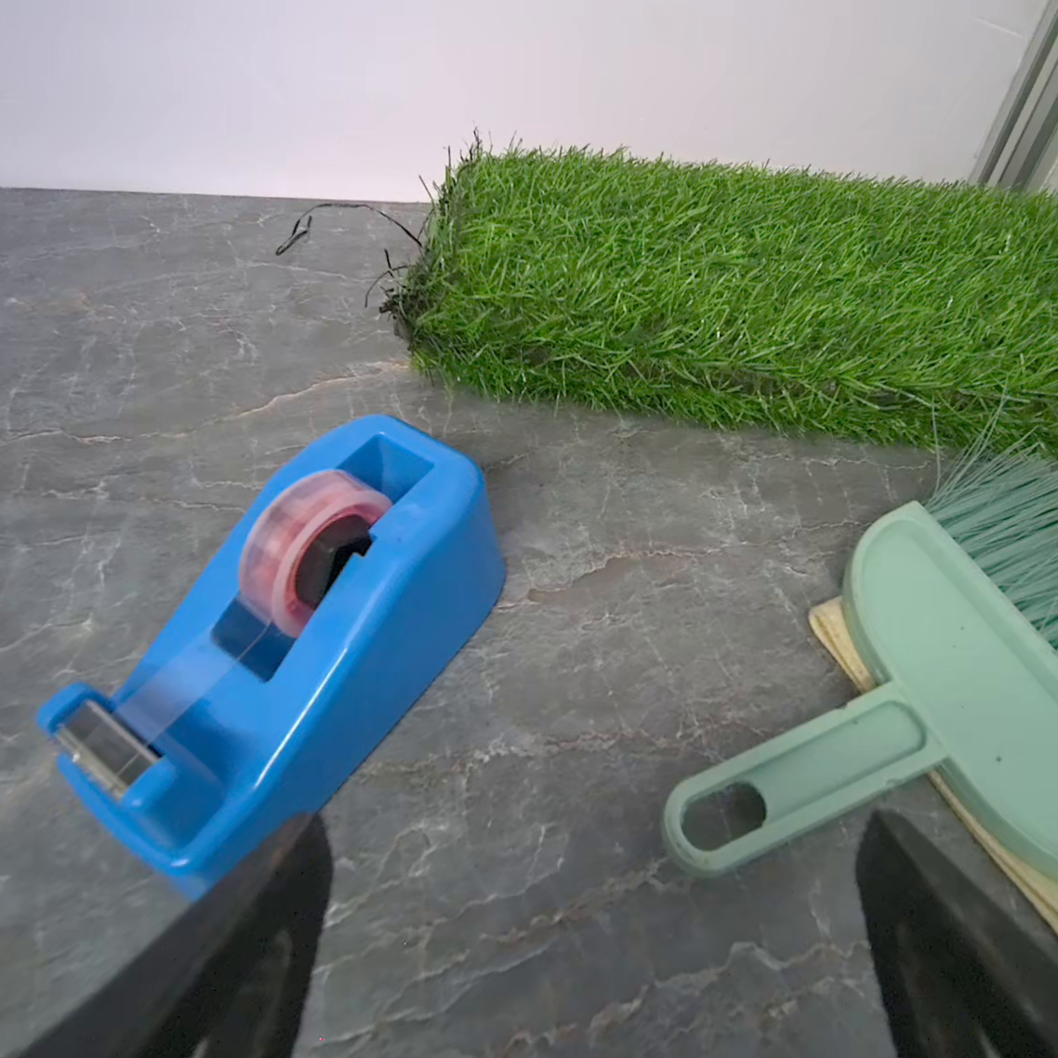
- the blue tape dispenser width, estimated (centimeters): 6.4
